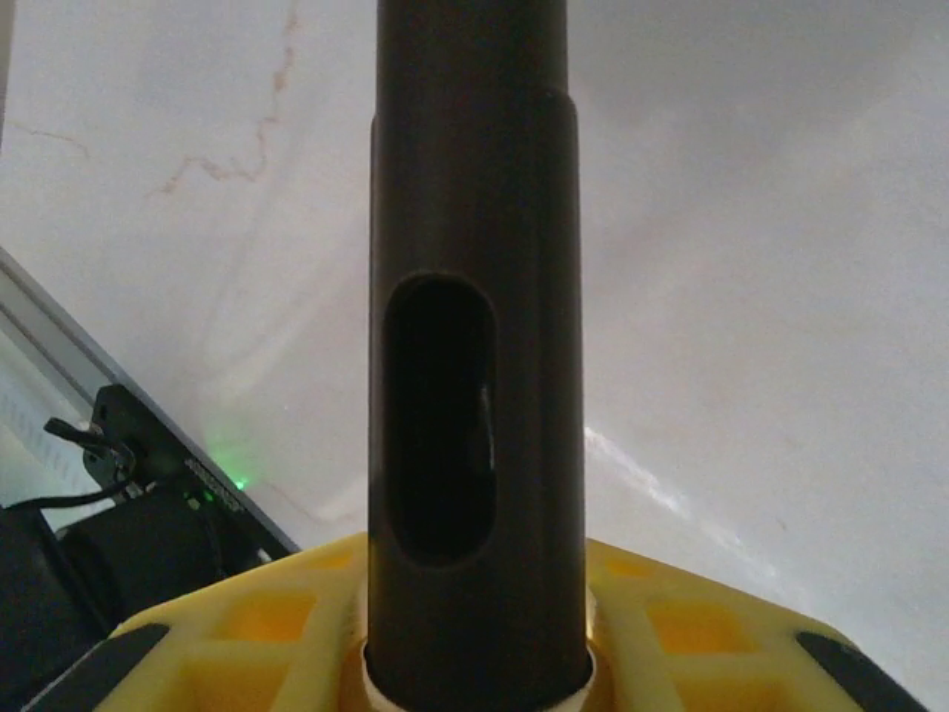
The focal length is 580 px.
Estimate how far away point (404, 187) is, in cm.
5.4
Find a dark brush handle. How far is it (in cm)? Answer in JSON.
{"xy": [475, 223], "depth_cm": 5.2}
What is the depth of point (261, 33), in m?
0.244
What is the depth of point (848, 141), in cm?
15.6
